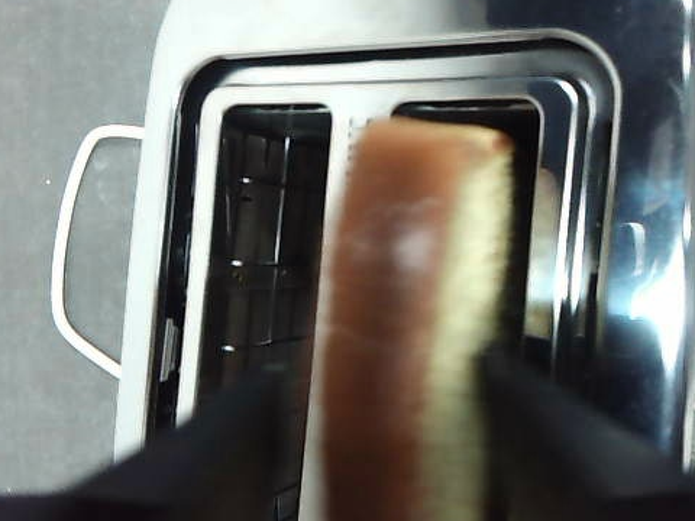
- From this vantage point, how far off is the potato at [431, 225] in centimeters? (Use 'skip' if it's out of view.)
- skip
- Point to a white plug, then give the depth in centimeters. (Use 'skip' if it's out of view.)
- skip
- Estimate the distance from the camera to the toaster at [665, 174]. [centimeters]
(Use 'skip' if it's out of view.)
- The depth is 12.5 centimetres.
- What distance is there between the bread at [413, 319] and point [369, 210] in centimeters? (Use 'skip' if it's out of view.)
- About 2.5 centimetres apart.
